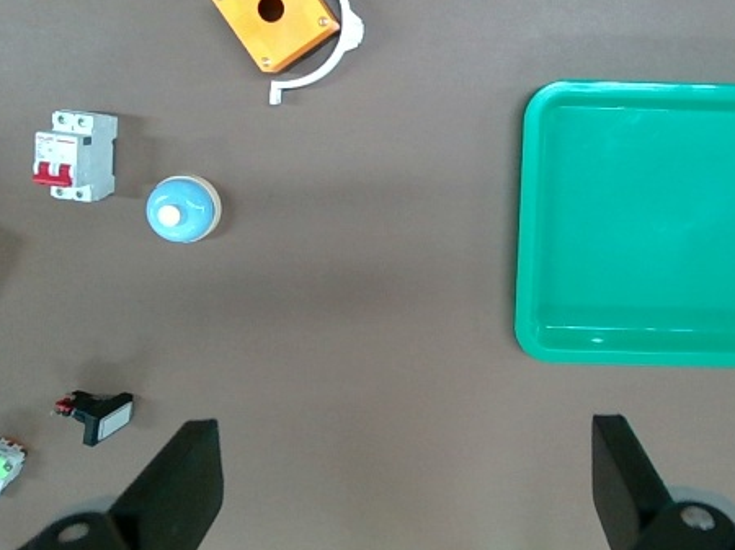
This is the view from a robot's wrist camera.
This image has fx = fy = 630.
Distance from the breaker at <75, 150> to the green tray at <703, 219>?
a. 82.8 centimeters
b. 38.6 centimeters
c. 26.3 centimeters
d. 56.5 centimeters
d
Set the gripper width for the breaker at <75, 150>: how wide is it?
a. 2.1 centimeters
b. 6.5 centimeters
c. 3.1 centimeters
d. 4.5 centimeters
b
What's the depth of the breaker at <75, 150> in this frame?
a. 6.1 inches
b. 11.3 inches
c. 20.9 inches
c
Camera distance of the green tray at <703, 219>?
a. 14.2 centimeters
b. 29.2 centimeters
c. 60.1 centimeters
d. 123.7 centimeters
c
